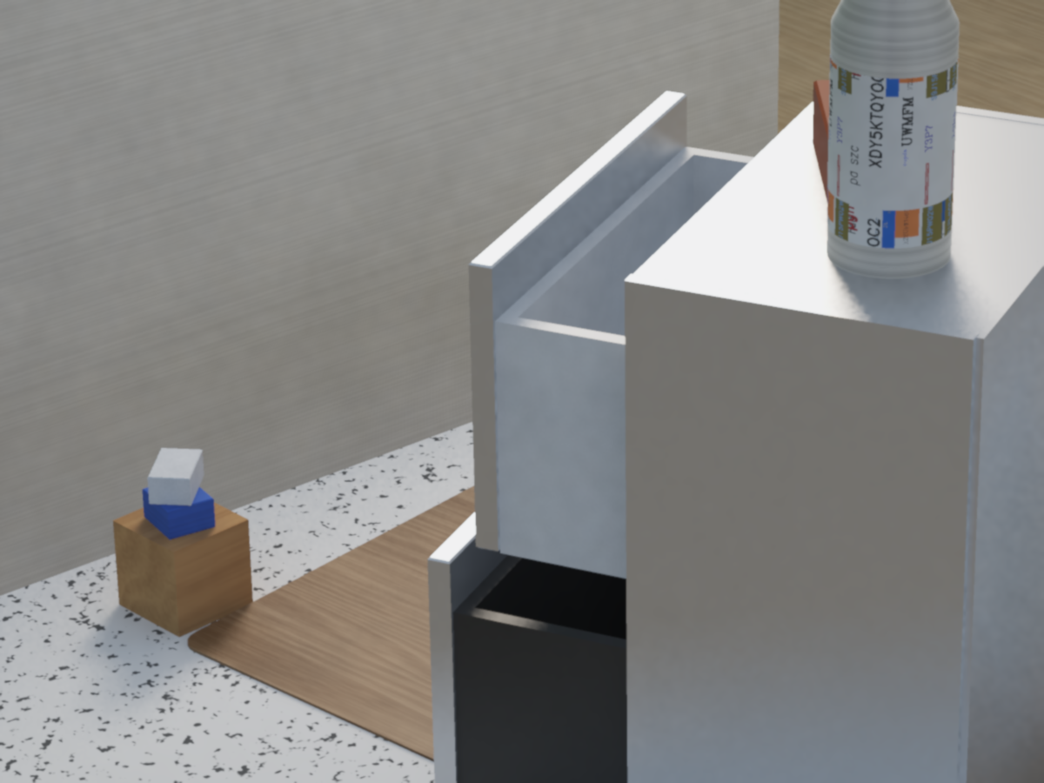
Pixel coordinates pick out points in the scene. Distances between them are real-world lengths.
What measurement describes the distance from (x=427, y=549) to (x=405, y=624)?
88 millimetres

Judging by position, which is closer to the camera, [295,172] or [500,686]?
[500,686]

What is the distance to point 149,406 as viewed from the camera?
239.1 centimetres

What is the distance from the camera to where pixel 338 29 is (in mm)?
2386

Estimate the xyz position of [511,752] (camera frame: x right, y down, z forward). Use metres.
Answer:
(-0.005, 0.178, 1.857)

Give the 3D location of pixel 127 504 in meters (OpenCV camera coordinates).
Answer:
(-0.252, 0.072, 2.406)

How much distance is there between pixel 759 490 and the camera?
1.72 metres

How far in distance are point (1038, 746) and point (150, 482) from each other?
0.52 m

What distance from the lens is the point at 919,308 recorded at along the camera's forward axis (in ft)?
5.48

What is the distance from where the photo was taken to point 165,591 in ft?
6.83

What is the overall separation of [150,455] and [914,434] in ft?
2.76

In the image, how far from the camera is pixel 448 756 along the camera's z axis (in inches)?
73.72

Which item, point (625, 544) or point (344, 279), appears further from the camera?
point (344, 279)

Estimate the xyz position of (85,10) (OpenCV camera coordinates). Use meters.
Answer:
(-0.262, -0.229, 2.257)

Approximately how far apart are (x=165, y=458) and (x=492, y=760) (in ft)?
1.06

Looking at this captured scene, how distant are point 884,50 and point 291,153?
80.3 cm

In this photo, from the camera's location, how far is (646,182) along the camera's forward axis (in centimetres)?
190.5

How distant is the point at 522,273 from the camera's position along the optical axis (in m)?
1.78

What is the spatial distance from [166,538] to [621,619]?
0.845 ft

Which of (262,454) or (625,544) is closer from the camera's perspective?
(625,544)

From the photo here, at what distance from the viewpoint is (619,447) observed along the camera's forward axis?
175.6cm
